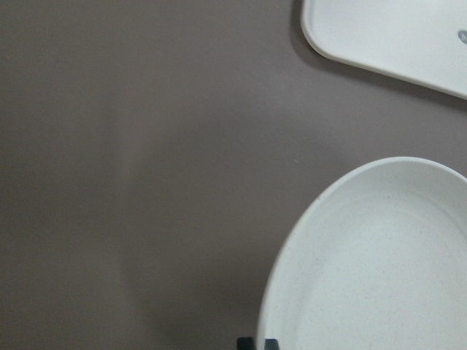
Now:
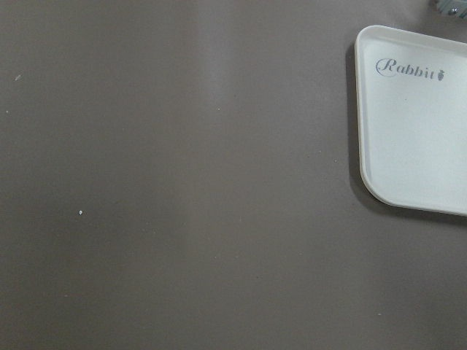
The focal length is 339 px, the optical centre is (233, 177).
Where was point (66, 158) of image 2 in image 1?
out of view
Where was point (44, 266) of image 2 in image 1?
out of view
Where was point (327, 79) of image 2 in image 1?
out of view
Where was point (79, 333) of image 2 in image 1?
out of view
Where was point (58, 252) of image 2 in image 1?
out of view
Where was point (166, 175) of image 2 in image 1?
out of view
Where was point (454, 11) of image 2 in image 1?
out of view
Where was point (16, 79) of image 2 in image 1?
out of view
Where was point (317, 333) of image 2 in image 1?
[215, 160]
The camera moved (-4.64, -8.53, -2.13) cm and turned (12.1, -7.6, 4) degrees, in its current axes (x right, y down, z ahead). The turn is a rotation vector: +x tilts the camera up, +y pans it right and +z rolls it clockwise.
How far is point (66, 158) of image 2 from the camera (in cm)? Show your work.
Same point in image 1: out of view, so can't triangulate
Depth by eye ≈ 29.5 cm
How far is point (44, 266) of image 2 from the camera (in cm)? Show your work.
Same point in image 1: out of view, so can't triangulate
Depth by eye ≈ 26.2 cm
